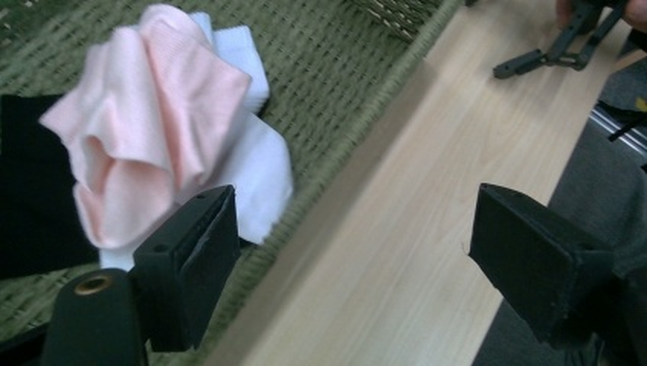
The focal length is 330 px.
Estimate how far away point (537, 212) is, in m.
0.078
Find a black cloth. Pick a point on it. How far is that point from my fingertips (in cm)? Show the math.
Where the fingertips would meet: at (351, 205), depth: about 11.4 cm
Black cloth: at (29, 189), depth: about 19.7 cm
Forward = object depth - fingertip depth = 19.7 - 11.4 = 8.3 cm
Right of the fingertips: about -18.6 cm
Down from the fingertips: about -0.4 cm
Total distance = sqrt(forward^2 + right^2 + down^2) = sqrt(8.3^2 + (-18.6)^2 + (-0.4)^2) = 20.4 cm
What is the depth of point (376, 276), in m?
0.253
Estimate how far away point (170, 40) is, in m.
0.204
